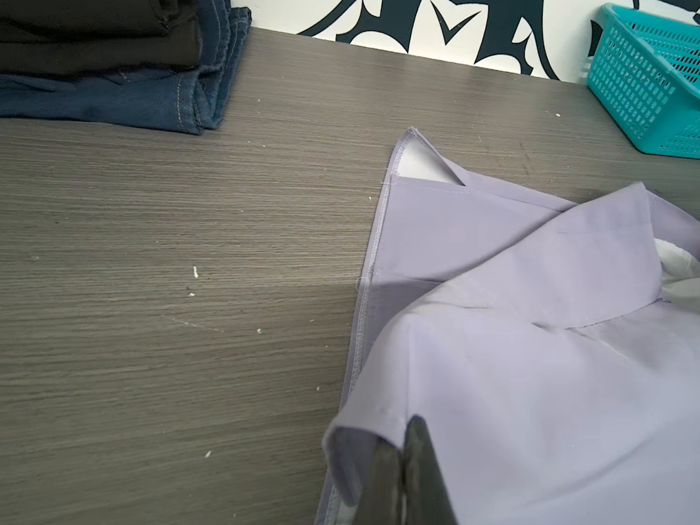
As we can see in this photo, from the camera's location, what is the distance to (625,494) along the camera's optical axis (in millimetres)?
161

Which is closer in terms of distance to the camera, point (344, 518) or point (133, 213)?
point (344, 518)

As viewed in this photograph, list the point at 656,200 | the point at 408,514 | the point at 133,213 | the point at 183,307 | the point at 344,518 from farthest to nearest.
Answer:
the point at 656,200 → the point at 133,213 → the point at 183,307 → the point at 344,518 → the point at 408,514

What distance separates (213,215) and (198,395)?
0.14 m

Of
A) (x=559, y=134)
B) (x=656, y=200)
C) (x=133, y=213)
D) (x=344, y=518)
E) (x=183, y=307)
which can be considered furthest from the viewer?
(x=559, y=134)

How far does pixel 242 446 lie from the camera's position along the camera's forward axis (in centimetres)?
20.3

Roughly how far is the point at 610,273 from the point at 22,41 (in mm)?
505

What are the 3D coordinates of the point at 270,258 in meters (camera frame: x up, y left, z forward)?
(0.003, 0.062, 0.273)

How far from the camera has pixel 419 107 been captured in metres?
0.42

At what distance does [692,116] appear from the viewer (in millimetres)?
365

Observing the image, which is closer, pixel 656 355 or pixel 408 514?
pixel 408 514

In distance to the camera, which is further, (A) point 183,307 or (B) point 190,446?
(A) point 183,307

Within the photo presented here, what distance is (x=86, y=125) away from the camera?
0.33 m

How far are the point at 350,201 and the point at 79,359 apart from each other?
22.0cm

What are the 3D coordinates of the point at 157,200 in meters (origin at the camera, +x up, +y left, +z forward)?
(0.049, 0.157, 0.292)

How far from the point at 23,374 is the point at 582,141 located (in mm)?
627

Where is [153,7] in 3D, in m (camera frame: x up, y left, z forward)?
(0.197, 0.159, 0.287)

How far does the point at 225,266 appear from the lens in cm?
26.6

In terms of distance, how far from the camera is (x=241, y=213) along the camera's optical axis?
0.29 m

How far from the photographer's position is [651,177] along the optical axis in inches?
16.05

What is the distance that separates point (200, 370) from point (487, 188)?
0.31m

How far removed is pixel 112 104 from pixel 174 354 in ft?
0.72

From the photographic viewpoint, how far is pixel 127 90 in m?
0.30
